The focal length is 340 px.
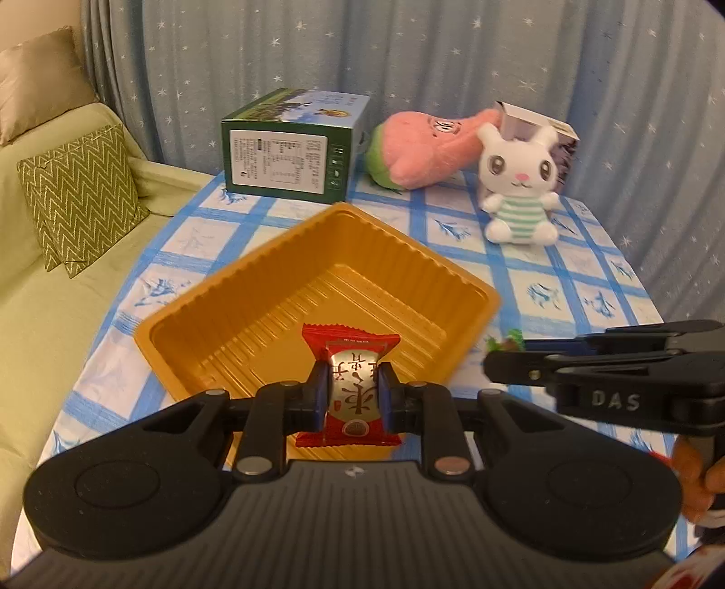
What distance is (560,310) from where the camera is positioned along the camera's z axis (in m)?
0.393

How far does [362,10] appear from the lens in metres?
0.600

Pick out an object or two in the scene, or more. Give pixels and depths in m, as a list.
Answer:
- orange tray (254,290): 0.325 m
- red snack packet (350,385): 0.142 m

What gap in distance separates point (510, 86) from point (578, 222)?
0.316 meters

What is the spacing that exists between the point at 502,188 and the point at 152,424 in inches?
19.62

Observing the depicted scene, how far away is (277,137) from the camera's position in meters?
0.449

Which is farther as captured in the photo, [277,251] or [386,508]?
[277,251]

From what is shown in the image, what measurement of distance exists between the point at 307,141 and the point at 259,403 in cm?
43.6

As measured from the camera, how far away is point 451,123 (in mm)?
518

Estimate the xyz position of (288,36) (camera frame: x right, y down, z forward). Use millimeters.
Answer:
(-162, -615, 655)

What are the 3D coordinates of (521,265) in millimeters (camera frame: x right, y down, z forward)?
(246, -31, 453)

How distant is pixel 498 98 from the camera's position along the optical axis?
582 millimetres

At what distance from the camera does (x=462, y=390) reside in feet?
1.011

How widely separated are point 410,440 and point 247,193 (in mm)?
441

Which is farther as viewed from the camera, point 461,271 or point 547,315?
point 547,315

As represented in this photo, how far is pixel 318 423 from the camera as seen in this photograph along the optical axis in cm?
9.5

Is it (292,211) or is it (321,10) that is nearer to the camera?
(292,211)

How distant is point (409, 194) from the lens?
0.569 meters
